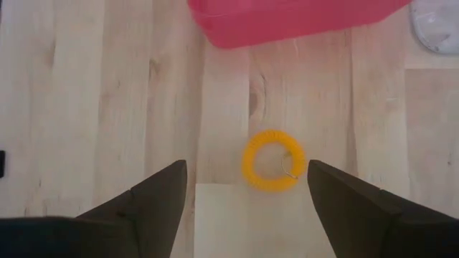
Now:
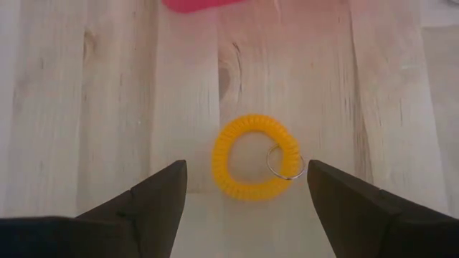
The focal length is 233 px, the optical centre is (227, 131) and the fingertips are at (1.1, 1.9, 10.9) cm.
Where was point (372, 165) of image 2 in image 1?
[358, 170]
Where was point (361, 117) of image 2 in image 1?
[353, 135]
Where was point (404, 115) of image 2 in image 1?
[385, 136]
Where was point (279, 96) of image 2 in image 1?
[293, 116]
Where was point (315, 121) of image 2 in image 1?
[319, 137]
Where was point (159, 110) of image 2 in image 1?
[204, 122]
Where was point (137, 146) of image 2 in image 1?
[187, 148]
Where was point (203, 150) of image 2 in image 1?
[235, 153]
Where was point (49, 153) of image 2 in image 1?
[124, 150]
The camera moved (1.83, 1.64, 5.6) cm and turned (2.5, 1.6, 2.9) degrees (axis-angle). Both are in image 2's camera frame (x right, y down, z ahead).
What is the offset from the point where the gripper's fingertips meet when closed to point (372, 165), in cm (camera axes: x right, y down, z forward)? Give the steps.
In image 1: (358, 170)
Lens distortion: small
Without the rotation = (358, 170) rotated by (-2.5, -1.6, -2.9) degrees = (353, 173)
Shift in x = 353 - 372 = -19 px
Pixels from centre = 353 - 227 = 126 px
Depth = (focal length × move right - pixels from centre × move ahead) / shift = (233 × 1.83 - 126 × 5.6) / (-19) = (426.39 - 705.6) / (-19) = -279.21 / (-19) = 14.7 cm
Right of the camera ≈ 9.3 cm
Down from the camera ≈ 2.2 cm
Offset = (right, down, depth) - fingertips = (9.3, 2.2, 14.7) - (1.1, 1.9, 10.9) = (8.2, 0.3, 3.8) cm
Is that point where the fingertips would close? no
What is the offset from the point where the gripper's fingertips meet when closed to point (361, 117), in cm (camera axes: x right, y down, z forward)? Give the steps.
In image 1: (353, 135)
Lens distortion: small
Without the rotation = (353, 135) rotated by (-2.5, -1.6, -2.9) degrees = (345, 139)
Shift in y = 139 - 117 = 22 px
Pixels from centre = 139 - 131 = 8 px
Depth = (focal length × move down - pixels from centre × move ahead) / shift = (233 × 1.64 - 8 × 5.6) / 22 = (382.12 - 44.8) / 22 = 337.32 / 22 = 15.3 cm
Right of the camera = (x - centre x) × depth / focal length = (361 - 227) × 15.3 / 233 = 8.8 cm
Down from the camera = (y - centre y) × depth / focal length = (117 - 131) × 15.3 / 233 = -0.9 cm
Offset = (right, down, depth) - fingertips = (8.8, -0.9, 15.3) - (1.1, 1.9, 10.9) = (7.7, -2.8, 4.4) cm
Is that point where the fingertips would close? no
